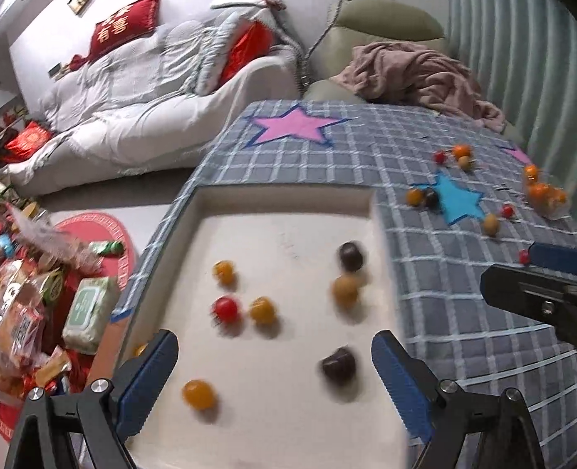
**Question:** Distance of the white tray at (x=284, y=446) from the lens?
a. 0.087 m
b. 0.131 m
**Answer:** b. 0.131 m

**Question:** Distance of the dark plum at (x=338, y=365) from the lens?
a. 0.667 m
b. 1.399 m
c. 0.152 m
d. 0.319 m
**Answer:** c. 0.152 m

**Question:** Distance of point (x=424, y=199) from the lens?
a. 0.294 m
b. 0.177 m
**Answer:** a. 0.294 m

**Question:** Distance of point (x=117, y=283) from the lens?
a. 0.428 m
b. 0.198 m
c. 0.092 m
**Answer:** a. 0.428 m

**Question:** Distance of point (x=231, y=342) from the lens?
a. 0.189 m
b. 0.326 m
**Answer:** a. 0.189 m

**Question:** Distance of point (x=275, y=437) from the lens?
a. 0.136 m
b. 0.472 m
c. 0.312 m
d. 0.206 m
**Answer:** a. 0.136 m

